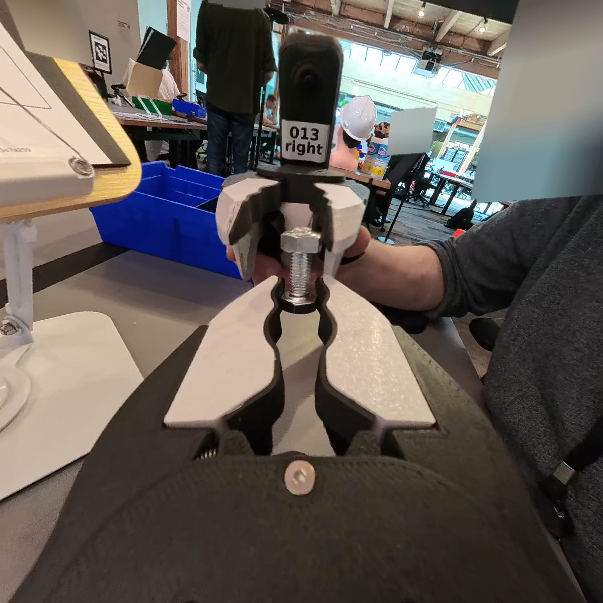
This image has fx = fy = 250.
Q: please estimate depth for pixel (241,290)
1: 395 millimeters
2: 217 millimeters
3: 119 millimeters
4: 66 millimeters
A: 1: 395 millimeters
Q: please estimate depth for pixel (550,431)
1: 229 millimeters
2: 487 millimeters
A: 1: 229 millimeters
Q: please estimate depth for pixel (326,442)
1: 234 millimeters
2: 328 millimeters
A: 1: 234 millimeters
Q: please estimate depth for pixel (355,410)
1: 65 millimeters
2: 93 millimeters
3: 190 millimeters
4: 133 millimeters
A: 1: 65 millimeters
